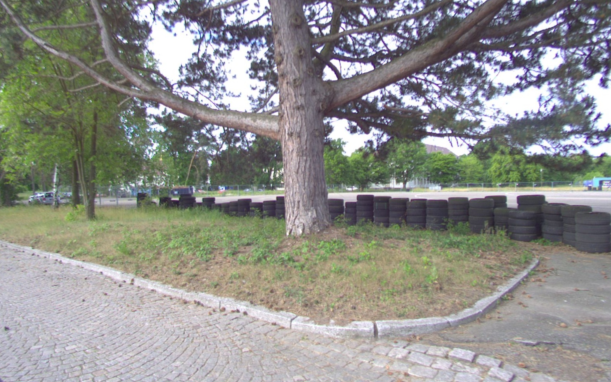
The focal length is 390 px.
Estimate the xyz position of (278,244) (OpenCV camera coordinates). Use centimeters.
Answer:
(-49, 94, 705)

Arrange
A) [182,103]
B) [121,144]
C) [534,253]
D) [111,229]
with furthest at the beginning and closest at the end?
[121,144]
[111,229]
[182,103]
[534,253]

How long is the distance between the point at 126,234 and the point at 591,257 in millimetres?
10281

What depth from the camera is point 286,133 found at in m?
7.80

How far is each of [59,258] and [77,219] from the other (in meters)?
7.87

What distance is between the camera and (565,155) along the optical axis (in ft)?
32.0

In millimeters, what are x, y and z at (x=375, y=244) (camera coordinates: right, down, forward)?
(1281, 952, 7181)

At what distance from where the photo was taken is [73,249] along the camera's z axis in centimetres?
949

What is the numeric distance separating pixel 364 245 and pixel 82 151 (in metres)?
16.5

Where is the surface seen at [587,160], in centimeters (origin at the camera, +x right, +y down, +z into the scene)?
(669, -71, 937)

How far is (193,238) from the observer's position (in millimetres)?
10158

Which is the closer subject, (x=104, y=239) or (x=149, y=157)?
(x=104, y=239)

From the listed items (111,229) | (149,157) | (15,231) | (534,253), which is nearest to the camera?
(534,253)

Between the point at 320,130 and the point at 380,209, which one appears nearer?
the point at 320,130

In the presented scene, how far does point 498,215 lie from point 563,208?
1661 mm

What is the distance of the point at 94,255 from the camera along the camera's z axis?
8557 mm

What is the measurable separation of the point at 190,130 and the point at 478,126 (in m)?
11.9

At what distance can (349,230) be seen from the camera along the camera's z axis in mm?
8287

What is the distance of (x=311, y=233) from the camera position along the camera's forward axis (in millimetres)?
7524

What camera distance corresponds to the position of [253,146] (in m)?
15.5

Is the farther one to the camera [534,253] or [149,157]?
[149,157]

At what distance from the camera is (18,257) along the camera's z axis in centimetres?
950

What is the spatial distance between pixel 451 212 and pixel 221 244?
7.09 metres
